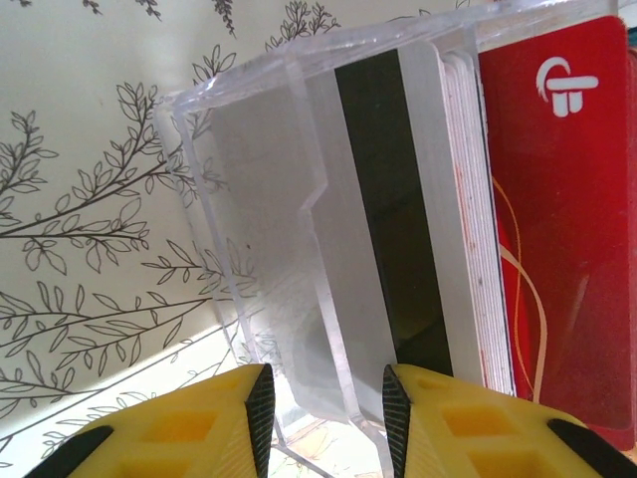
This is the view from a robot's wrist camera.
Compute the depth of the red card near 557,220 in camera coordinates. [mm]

Around 77 mm.

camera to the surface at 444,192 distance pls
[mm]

Maybe 69 mm.

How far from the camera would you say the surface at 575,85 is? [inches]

I'd say 2.7 in.

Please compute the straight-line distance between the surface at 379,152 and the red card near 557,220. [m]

Around 0.039 m.

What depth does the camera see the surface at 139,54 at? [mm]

Its depth is about 91 mm.

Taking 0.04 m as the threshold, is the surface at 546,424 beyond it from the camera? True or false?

true

